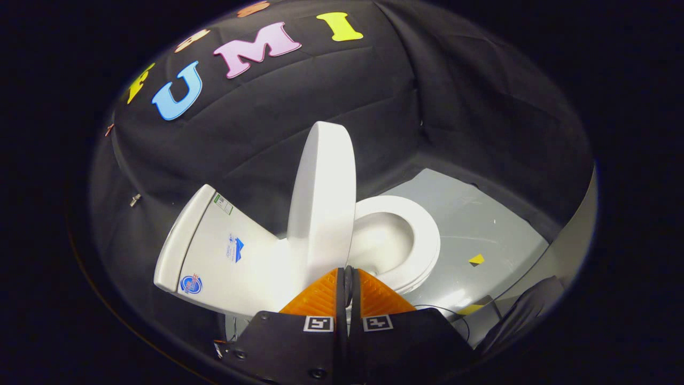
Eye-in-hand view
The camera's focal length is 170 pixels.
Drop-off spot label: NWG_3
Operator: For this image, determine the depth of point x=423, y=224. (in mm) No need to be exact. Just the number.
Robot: 456
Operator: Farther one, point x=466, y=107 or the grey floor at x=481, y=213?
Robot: grey floor at x=481, y=213
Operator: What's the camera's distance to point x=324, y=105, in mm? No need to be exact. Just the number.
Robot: 758
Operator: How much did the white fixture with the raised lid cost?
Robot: I can't tell its price from the photo.
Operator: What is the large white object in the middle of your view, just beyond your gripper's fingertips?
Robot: a toilet
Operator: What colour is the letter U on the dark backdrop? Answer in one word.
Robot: Blue
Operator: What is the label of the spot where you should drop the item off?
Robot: NWG_3
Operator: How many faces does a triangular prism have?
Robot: A triangular prism has five faces.
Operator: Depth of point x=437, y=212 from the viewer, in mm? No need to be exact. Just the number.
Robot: 1026
